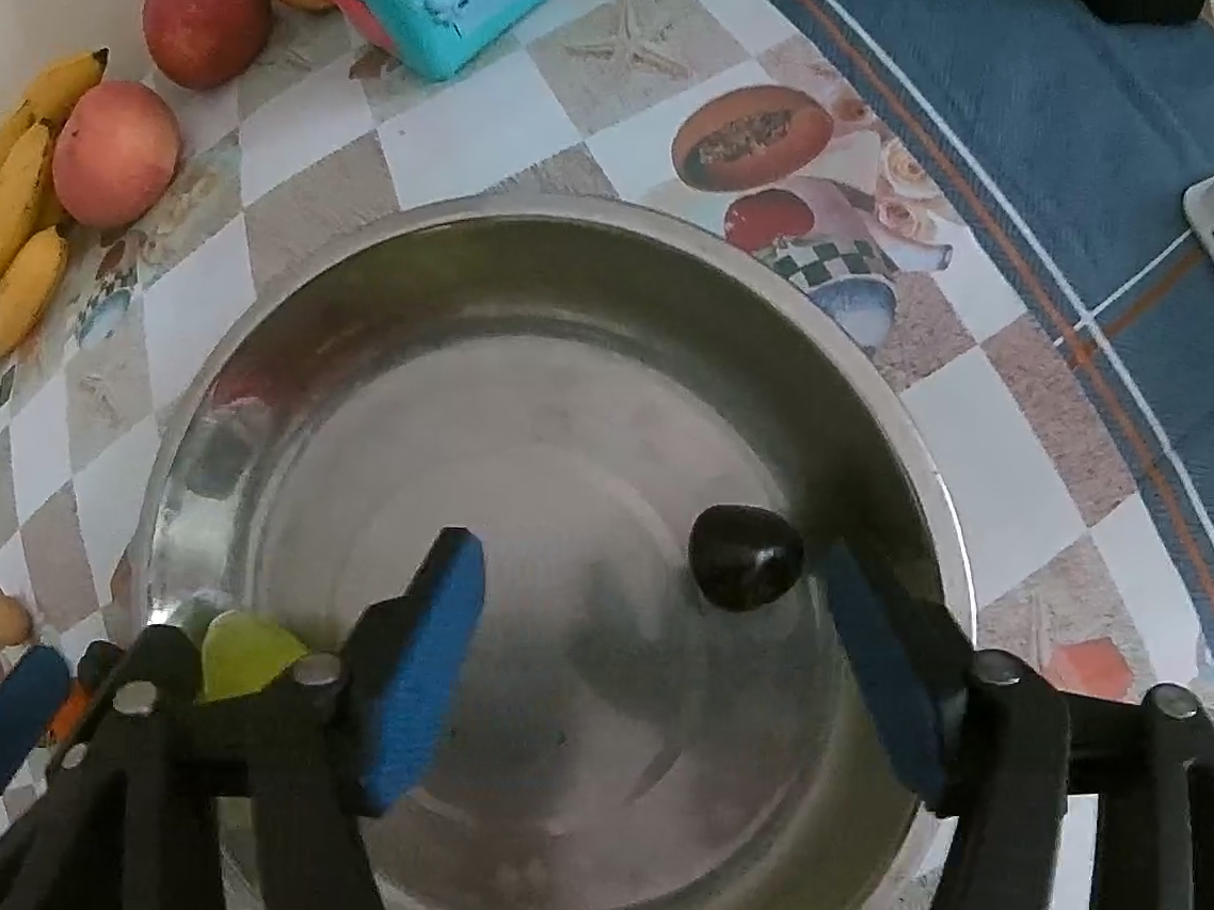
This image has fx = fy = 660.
Which one is closer to the lens, the round stainless-steel basin or the small dark plum-like fruit, in this image?
A) the round stainless-steel basin
B) the small dark plum-like fruit
=> B
Quick check: width of the small dark plum-like fruit?
A) 1 in
B) 2 in
=> A
